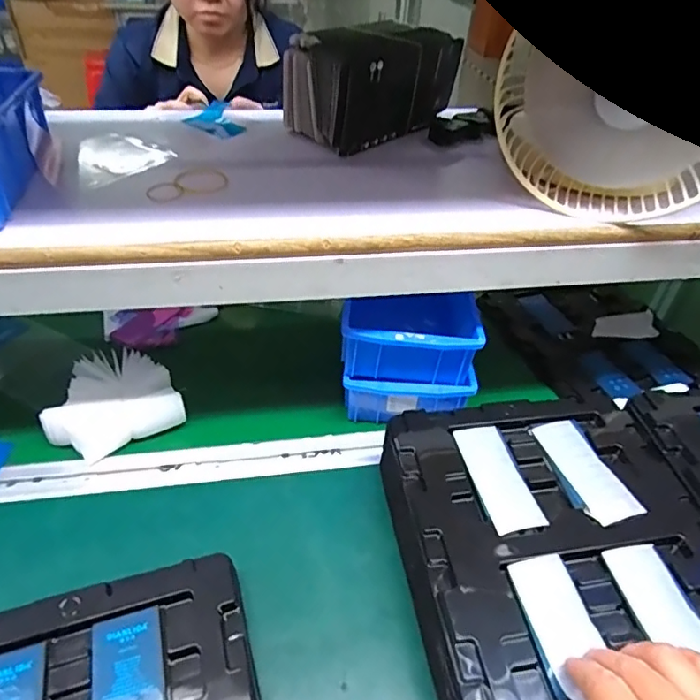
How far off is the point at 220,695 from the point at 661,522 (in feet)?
1.097

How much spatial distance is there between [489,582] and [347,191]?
348mm

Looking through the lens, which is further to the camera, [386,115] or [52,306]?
[386,115]

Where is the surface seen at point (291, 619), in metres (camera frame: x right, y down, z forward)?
(-0.046, 0.209, 0.414)

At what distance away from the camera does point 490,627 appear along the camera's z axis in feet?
1.137

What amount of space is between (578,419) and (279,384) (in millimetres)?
516

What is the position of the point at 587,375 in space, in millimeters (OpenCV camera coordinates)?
(278, 30, 627)

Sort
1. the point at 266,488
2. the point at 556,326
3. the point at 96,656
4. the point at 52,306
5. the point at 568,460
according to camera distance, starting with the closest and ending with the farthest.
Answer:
the point at 96,656 < the point at 52,306 < the point at 568,460 < the point at 266,488 < the point at 556,326

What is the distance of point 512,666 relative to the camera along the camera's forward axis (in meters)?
0.332

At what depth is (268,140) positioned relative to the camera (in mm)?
541

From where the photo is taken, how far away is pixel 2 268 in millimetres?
368

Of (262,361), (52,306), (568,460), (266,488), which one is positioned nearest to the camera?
(52,306)

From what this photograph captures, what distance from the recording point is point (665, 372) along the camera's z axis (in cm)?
63.5

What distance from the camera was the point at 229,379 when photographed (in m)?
0.821

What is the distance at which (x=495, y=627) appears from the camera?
0.348 meters

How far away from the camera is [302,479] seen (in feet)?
1.667

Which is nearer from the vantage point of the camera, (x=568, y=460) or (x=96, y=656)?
(x=96, y=656)

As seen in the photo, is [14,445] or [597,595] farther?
[14,445]

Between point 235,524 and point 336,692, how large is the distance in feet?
0.506

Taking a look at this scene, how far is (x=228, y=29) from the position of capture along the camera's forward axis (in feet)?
2.843

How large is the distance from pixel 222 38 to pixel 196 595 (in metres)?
0.887

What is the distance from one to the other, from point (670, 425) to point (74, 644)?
489 millimetres

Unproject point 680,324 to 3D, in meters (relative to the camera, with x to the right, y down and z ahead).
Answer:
(0.572, -0.044, 0.924)
